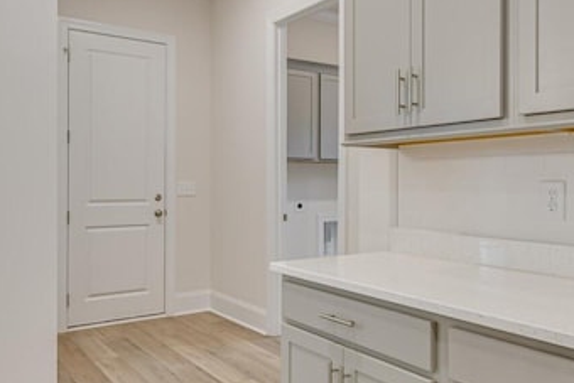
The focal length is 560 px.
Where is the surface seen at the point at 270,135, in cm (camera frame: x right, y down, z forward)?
(-11, -41, 410)

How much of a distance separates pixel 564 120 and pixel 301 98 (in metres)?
3.58

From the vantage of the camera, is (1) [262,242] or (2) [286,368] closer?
(2) [286,368]

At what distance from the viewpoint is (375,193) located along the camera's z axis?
2.61 m

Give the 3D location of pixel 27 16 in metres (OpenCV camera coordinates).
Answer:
(-1.16, -0.80, 2.57)

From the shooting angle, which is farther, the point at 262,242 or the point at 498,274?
the point at 262,242

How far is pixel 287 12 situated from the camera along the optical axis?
3.91 metres

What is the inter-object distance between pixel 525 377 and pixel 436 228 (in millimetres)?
1032

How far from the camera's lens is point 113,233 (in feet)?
14.9

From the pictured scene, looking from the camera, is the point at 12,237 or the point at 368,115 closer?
the point at 368,115

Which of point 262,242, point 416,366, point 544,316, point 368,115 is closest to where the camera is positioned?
point 544,316

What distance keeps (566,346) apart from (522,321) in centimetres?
11

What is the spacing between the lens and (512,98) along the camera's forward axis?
5.30ft

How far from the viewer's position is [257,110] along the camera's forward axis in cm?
426

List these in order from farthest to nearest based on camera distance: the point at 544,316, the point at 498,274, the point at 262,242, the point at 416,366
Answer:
the point at 262,242, the point at 498,274, the point at 416,366, the point at 544,316

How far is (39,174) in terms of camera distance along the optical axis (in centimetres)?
261

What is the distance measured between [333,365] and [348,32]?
4.10 ft

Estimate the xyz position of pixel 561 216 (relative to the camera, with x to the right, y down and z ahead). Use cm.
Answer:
(88, 8, 175)

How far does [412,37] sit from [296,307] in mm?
1017

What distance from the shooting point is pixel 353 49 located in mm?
2181

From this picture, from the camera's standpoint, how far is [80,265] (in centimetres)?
443

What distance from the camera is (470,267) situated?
6.34 ft

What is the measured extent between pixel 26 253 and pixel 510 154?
2.10m
